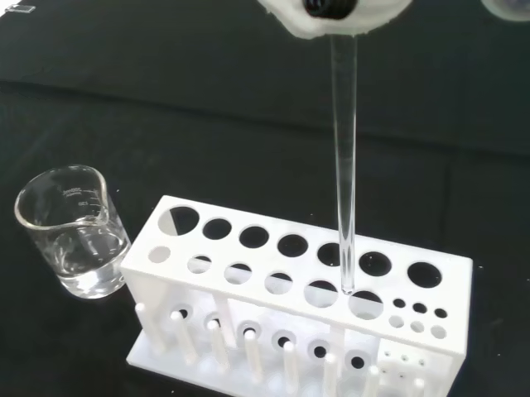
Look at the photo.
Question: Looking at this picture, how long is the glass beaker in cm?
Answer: 11.5 centimeters

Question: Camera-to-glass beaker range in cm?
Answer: 44.0 centimeters

